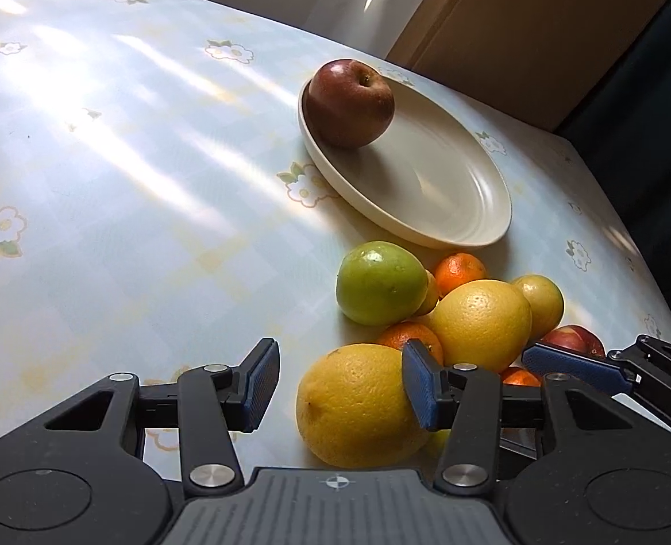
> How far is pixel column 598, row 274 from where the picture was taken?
0.41 m or so.
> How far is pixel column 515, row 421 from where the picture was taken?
0.09 m or so.
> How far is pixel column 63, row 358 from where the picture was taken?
0.16 m or so.
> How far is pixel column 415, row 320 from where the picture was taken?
0.23 m or so.
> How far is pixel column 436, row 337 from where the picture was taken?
0.22 m or so.
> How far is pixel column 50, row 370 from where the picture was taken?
0.15 m or so.
